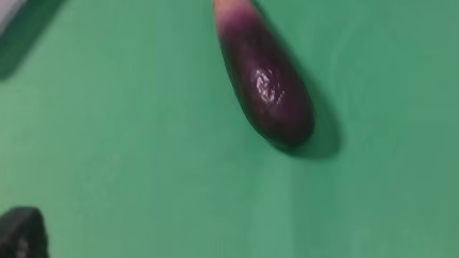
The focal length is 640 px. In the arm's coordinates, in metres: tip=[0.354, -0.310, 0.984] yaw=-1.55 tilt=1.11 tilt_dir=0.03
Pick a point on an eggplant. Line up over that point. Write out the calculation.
Eggplant: pixel (262, 64)
Where the gripper would land: below the image
Error right in the image: about -0.013 m
Error up in the image: about 0.210 m
Image right, in the arm's axes = (cos(yaw), sin(yaw)) = (cos(-1.55), sin(-1.55)) = (0.021, -1.000)
Image up, in the arm's axes = (-sin(yaw), cos(yaw)) = (1.000, 0.021)
Move = error right * image right + error up * image up = -0.013 * (0.021, -1.000) + 0.210 * (1.000, 0.021) = (0.210, 0.017) m
New position = tip + move = (0.354, -0.310) + (0.210, 0.017) = (0.564, -0.293) m
Length of the move = sqrt(0.210^2 + 0.017^2) = 0.211 m
Lined up before the move (within 0.02 m)? 0.211 >= 0.02, so no
